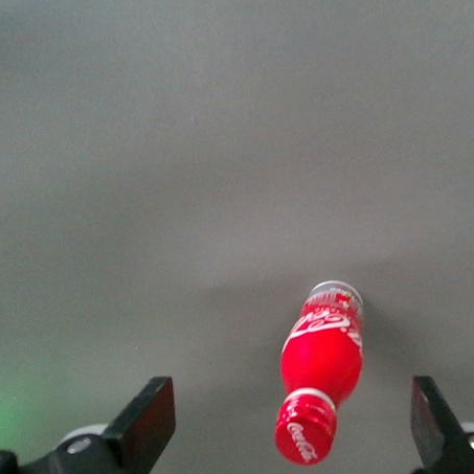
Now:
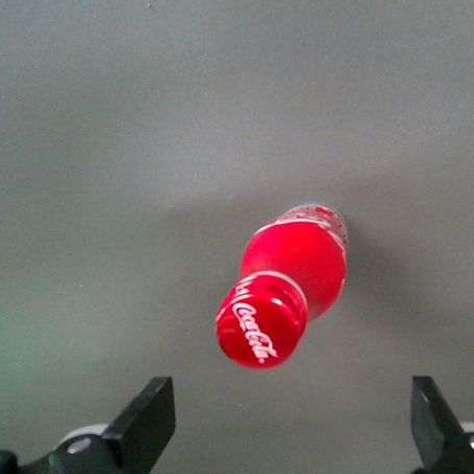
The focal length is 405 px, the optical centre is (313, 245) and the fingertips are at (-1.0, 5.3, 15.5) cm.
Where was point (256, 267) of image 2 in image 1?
[298, 379]
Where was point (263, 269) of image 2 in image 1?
[303, 384]
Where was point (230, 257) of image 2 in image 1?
[264, 326]
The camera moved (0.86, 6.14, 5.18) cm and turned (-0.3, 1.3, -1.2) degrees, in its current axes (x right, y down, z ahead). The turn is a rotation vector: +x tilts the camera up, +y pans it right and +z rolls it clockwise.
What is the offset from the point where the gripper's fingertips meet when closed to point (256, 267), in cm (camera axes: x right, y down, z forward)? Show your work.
Same point in image 1: (298, 379)
Lens distortion: small
Without the rotation = (298, 379) rotated by (0.3, -1.3, 1.2) degrees = (286, 376)
Shift in y = 376 - 267 = 109 px
Pixels from centre = 376 - 245 = 131 px
Depth = (focal length * move down - pixels from centre * move ahead) / shift = (405 * 6.14 - 131 * 5.18) / 109 = (2486.7 - 678.58) / 109 = 1808.12 / 109 = 16.6 cm
Right of the camera = (x - centre x) * depth / focal length = (256 - 313) * 16.6 / 405 = -2.3 cm
Down from the camera = (y - centre y) * depth / focal length = (267 - 245) * 16.6 / 405 = 0.9 cm
Offset = (right, down, depth) - fingertips = (-2.3, 0.9, 16.6) - (-1.0, 5.3, 15.5) = (-1.3, -4.4, 1.1) cm
If I closed now, would that point be between the fingertips? no
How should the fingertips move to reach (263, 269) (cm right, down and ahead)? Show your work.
Same point in image 1: (303, 384)
Lens distortion: small
Without the rotation = (303, 384) rotated by (0.3, -1.3, 1.2) degrees = (291, 381)
Shift in y = 381 - 269 = 112 px
Pixels from centre = 381 - 245 = 136 px
Depth = (focal length * move down - pixels from centre * move ahead) / shift = (405 * 6.14 - 136 * 5.18) / 112 = (2486.7 - 704.48) / 112 = 1782.22 / 112 = 15.9 cm
Right of the camera = (x - centre x) * depth / focal length = (263 - 313) * 15.9 / 405 = -2.0 cm
Down from the camera = (y - centre y) * depth / focal length = (269 - 245) * 15.9 / 405 = 0.9 cm
Offset = (right, down, depth) - fingertips = (-2.0, 0.9, 15.9) - (-1.0, 5.3, 15.5) = (-1.0, -4.4, 0.4) cm
If I closed now, would that point be between the fingertips? no
